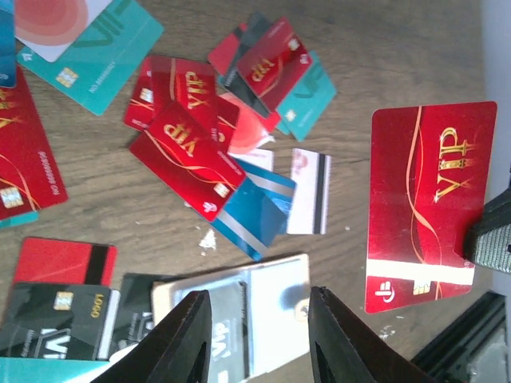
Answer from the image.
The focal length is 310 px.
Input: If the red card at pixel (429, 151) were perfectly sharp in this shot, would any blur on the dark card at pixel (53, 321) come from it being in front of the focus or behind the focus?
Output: Behind the focus.
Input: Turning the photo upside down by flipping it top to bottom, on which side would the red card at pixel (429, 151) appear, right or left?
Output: Right.
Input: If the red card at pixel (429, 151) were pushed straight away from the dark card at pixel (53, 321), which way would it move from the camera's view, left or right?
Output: Right.
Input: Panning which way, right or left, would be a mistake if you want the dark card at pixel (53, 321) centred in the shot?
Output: Right.
